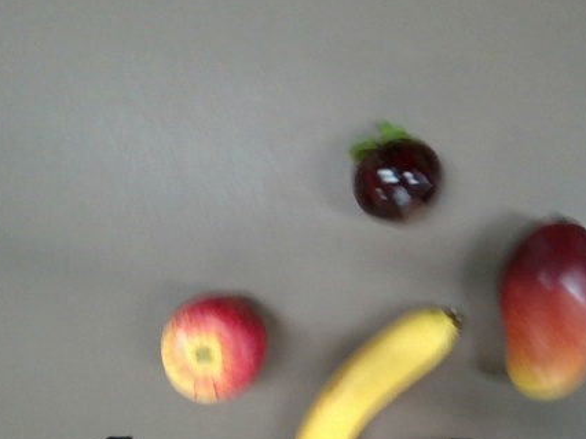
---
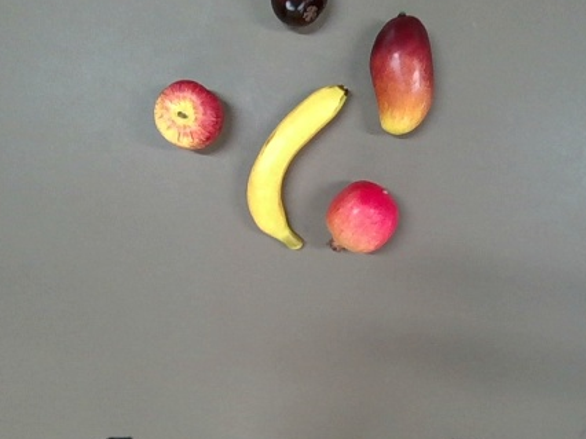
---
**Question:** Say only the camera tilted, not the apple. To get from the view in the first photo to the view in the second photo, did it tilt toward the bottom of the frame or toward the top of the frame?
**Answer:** Toward the bottom of the frame.

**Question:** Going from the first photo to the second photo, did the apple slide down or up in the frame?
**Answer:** Up.

